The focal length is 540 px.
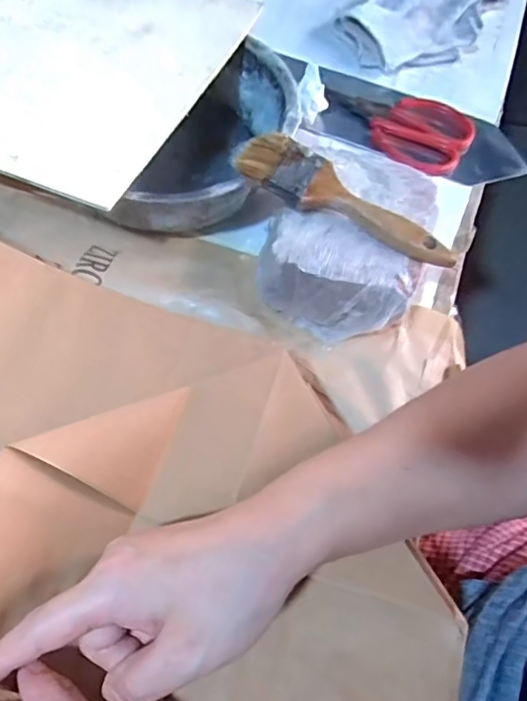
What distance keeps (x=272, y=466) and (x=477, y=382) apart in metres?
0.120

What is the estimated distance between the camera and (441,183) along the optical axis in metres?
0.566

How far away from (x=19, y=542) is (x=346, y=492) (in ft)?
0.516

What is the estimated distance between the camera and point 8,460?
0.829 feet

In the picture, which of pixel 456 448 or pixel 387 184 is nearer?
pixel 456 448

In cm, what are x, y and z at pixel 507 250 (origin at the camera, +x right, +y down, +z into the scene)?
(60.8, -24.5, 147.1)

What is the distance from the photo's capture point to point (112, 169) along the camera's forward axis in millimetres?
425

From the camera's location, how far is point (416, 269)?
1.416 feet

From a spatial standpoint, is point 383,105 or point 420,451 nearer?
point 420,451

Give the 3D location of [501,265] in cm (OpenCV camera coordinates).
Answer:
(59.2, -20.7, 146.3)

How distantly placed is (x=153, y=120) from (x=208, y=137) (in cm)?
9.2

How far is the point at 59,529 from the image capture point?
0.264m

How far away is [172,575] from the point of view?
210 mm

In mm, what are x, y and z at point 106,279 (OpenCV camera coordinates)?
(-136, -59, 460)

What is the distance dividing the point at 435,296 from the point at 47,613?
0.401 metres

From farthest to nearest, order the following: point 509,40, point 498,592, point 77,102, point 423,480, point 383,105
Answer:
point 509,40 → point 383,105 → point 77,102 → point 498,592 → point 423,480

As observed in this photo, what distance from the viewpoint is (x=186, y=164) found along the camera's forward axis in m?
0.528

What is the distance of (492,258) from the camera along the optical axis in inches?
57.68

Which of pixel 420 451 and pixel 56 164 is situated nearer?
pixel 420 451

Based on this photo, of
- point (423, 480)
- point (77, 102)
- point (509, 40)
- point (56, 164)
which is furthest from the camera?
point (509, 40)

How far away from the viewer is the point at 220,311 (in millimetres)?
456

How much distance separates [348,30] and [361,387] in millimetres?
453

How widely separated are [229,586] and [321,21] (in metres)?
0.694
